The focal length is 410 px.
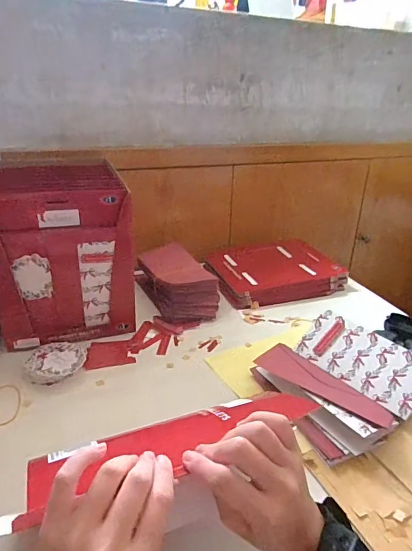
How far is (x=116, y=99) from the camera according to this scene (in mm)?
797

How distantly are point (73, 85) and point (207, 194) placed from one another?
34.3 cm

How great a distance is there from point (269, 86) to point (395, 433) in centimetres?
74.4

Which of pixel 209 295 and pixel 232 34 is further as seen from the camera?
pixel 232 34

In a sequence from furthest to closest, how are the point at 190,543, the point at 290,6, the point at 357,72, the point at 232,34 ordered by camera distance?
the point at 290,6
the point at 357,72
the point at 232,34
the point at 190,543

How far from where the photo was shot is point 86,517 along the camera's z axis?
0.778 ft

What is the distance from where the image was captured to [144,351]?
0.648 m

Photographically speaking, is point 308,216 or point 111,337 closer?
point 111,337

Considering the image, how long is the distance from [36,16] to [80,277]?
1.466ft

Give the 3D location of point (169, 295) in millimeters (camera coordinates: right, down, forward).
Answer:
(-65, 36, 729)

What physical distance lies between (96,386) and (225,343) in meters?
0.220

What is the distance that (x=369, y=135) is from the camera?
1.067m

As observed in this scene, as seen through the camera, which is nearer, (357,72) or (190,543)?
(190,543)

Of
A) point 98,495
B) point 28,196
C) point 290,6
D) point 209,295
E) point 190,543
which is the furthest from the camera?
point 290,6

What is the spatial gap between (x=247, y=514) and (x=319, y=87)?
95.3cm

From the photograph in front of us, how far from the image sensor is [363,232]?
1.218 m

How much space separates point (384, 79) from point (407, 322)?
2.107ft

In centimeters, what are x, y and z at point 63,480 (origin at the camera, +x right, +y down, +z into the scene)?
(-8.6, 12.3, 24.4)

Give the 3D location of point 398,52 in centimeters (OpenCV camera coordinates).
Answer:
(45.9, -52.8, 98.3)

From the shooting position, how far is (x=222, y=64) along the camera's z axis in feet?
2.809

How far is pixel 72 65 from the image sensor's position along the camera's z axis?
0.745m

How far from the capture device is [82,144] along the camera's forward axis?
79.3 cm

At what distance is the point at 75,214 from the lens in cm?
59.2
